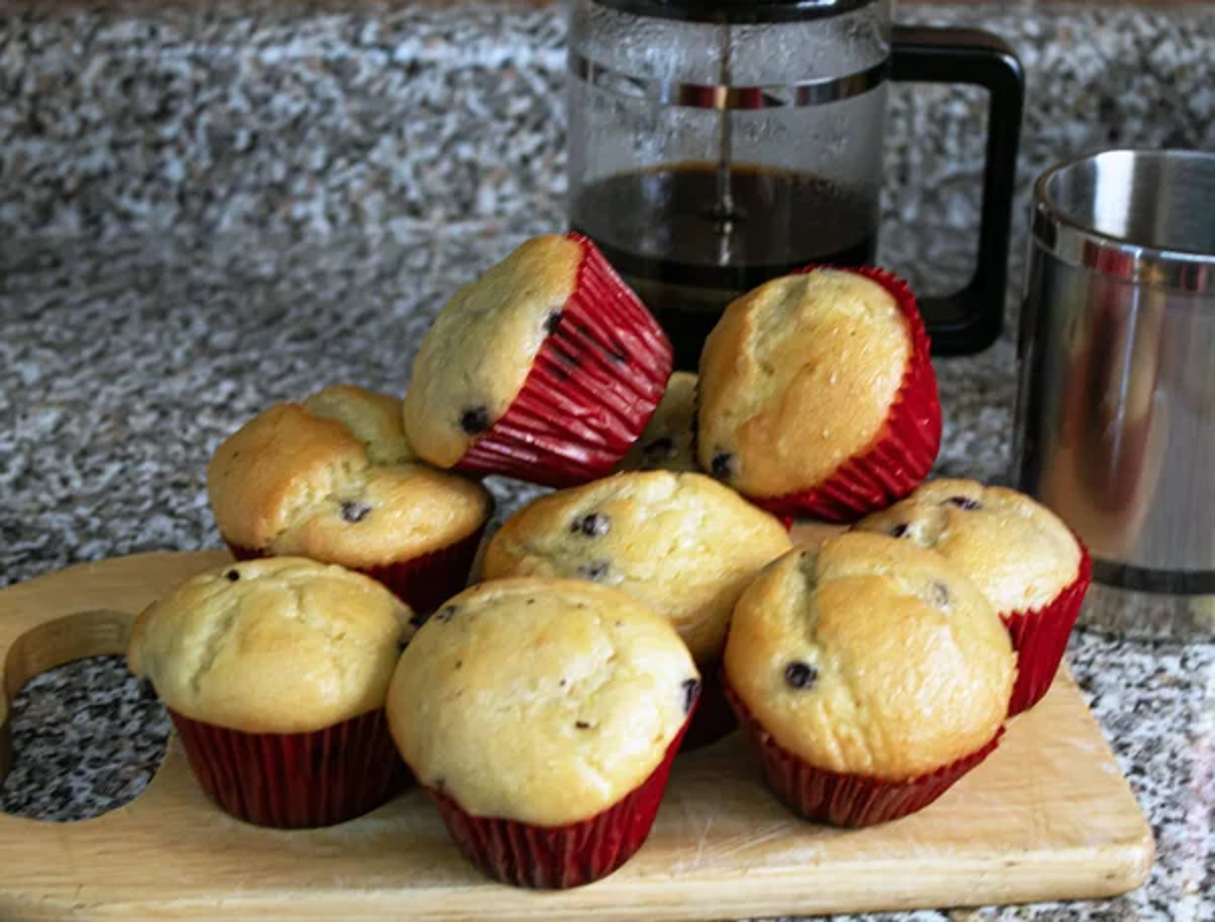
<question>Tell me the distance from the camera to the brewed coffee in carafe located at (717, 240).</question>
<answer>75 cm</answer>
<question>How far off is pixel (171, 645) from whoever took this picture?</question>
<answer>60 cm</answer>
<question>Guess how far the red paper muffin liner located at (849, 787) is from the lens.</question>
<answer>59 cm</answer>
<question>distance from camera to the muffin located at (653, 556)?</question>
<answer>61 cm</answer>
